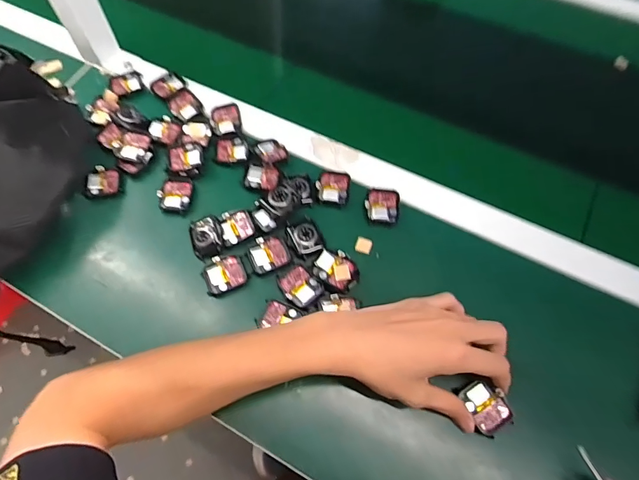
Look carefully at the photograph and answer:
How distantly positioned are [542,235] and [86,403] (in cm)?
47.0

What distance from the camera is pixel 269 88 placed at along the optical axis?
0.616 m

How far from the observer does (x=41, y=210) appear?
0.408m

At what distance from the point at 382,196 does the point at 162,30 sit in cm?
39.9

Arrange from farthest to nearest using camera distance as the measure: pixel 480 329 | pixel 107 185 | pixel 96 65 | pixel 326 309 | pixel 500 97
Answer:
pixel 500 97
pixel 96 65
pixel 107 185
pixel 326 309
pixel 480 329

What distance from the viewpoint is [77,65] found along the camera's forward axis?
56.4 cm

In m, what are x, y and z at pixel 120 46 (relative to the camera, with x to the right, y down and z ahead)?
(-0.284, -0.276, 0.565)

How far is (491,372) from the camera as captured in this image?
0.355 m

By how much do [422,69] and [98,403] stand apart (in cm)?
95.4

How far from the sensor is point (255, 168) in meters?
0.488

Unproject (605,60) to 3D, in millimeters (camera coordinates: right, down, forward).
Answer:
(395, -249, 608)

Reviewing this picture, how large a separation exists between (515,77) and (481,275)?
1.532ft

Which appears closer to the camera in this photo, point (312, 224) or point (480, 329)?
point (480, 329)

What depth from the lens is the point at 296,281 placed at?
43.3cm

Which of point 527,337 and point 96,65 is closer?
point 527,337

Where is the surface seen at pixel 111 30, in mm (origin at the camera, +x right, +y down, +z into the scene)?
(-290, -291, 552)

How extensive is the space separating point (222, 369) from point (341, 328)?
10.9 centimetres

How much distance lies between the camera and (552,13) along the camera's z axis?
0.664m

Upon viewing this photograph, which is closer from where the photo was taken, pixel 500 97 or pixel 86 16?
pixel 86 16

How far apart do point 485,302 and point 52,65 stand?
662 millimetres

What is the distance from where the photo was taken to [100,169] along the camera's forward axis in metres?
0.477

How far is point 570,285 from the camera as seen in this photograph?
1.455ft

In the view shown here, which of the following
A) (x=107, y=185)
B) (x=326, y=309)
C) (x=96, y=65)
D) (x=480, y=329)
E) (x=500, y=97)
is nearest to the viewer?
(x=480, y=329)
